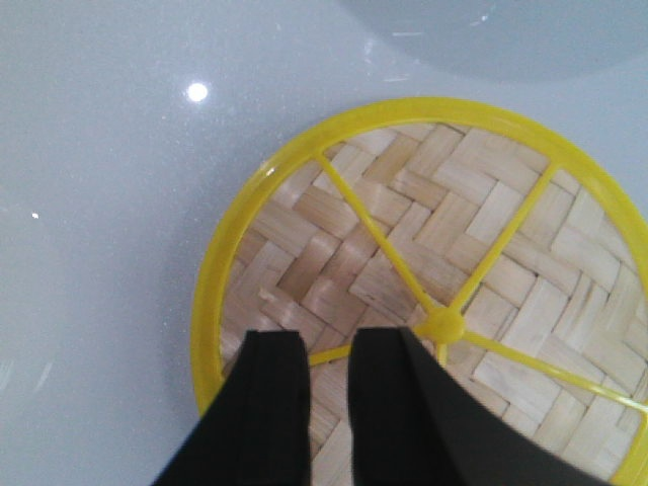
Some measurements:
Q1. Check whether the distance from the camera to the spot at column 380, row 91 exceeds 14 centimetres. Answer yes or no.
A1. Yes.

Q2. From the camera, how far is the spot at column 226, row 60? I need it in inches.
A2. 10.8 inches.

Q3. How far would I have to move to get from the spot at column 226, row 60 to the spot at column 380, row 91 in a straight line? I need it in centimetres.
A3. 8.6 centimetres.

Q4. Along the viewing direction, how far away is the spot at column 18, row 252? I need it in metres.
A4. 0.255 metres.

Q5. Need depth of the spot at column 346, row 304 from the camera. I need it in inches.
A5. 8.4 inches.

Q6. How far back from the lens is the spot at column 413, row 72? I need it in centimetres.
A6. 27.2 centimetres.

